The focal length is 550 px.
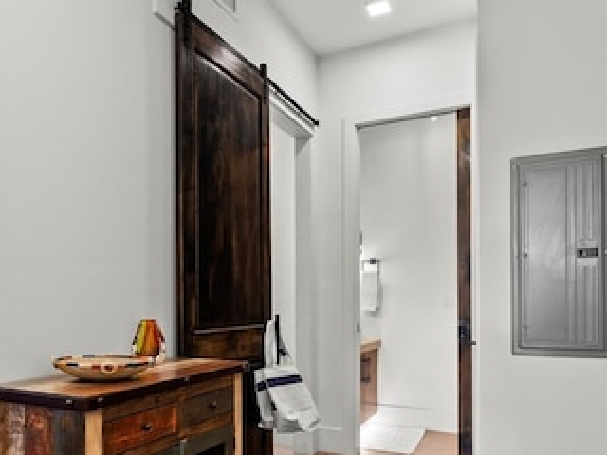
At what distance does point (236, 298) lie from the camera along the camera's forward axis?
2.88 m

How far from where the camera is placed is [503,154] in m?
2.90

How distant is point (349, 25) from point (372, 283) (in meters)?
2.41

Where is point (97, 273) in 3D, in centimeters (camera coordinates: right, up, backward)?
(-75, -17, -192)

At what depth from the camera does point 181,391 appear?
1.69 m

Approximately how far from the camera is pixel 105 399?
1.32m

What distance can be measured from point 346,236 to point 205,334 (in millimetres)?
1801

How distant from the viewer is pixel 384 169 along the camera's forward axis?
18.2ft

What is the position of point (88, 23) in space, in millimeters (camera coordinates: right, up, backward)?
(-786, 730, -2008)

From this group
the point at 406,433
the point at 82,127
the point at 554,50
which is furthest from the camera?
the point at 406,433

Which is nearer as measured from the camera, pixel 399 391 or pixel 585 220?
pixel 585 220

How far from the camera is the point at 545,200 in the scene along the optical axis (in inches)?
110

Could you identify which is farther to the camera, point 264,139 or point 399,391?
point 399,391

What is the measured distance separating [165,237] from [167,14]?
0.98 metres

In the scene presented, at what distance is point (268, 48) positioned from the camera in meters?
3.58

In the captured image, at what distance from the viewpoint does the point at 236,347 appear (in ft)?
9.37

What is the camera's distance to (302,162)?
4.24 metres

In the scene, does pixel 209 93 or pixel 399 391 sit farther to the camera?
pixel 399 391

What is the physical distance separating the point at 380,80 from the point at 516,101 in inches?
57.7

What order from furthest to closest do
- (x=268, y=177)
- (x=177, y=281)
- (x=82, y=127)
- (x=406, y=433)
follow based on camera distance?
(x=406, y=433)
(x=268, y=177)
(x=177, y=281)
(x=82, y=127)

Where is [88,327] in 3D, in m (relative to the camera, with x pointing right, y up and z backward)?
(-0.77, -0.35, -1.85)

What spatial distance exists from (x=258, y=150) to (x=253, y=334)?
1.05 metres

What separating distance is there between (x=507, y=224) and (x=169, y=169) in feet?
5.32
